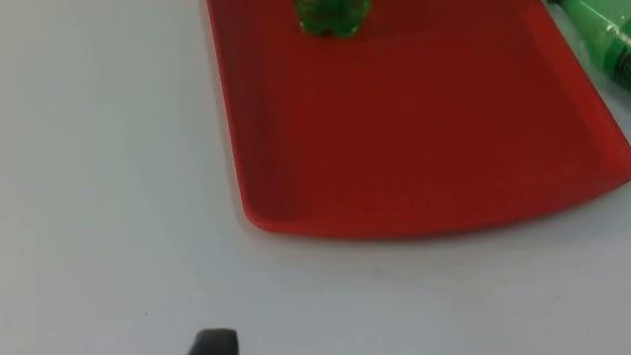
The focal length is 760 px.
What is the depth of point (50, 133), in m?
0.533
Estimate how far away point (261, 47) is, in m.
0.584
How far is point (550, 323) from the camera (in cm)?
43.3
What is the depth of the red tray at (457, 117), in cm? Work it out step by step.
True span ≈ 25.6 cm
Opposite edges: (223, 86), (555, 27)
Apparent span = sqrt((555 - 223)^2 + (86 - 27)^2) = 337 px
Depth = focal length * true span / apparent span = 760 * 25.6 / 337 = 57.7 cm
